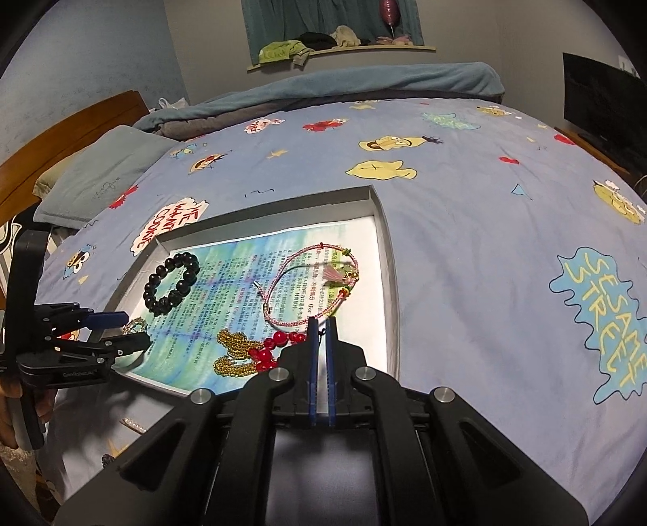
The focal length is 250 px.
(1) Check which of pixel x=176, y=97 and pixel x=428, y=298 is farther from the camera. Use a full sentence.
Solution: Measured from the camera, the farther of pixel x=176, y=97 and pixel x=428, y=298 is pixel x=176, y=97.
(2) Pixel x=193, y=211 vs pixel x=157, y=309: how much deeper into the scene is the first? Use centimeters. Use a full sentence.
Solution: The depth offset of pixel x=193, y=211 relative to pixel x=157, y=309 is 15.4cm.
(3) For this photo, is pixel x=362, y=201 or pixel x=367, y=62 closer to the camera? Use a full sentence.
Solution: Looking at pixel x=362, y=201 and pixel x=367, y=62, what sits nearer the lens is pixel x=362, y=201.
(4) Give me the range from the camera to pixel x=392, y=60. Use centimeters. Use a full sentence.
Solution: The picture puts pixel x=392, y=60 at a depth of 148.2cm.
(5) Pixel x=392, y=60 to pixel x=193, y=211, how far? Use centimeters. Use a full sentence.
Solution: The segment joining pixel x=392, y=60 and pixel x=193, y=211 has a length of 210.8cm.
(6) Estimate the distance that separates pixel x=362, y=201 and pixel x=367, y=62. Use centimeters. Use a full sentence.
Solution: As the crow flies, pixel x=362, y=201 to pixel x=367, y=62 is 209.5cm.
